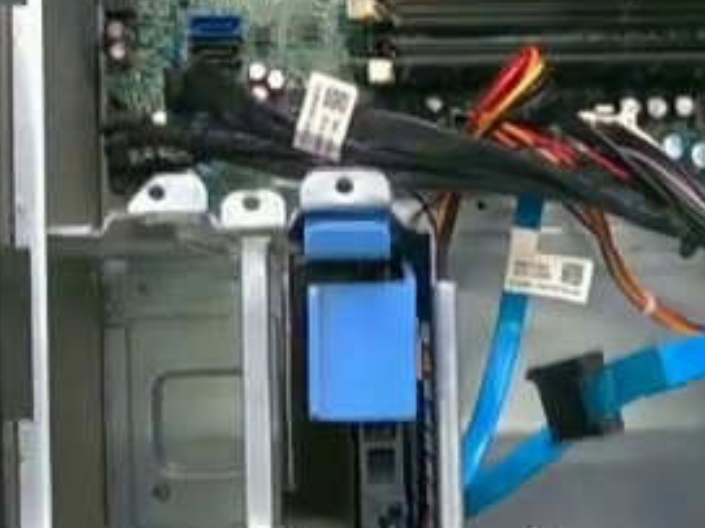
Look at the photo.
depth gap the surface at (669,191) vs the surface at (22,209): 96 millimeters.
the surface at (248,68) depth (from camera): 337 millimeters.
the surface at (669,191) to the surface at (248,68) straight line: 139 millimeters.
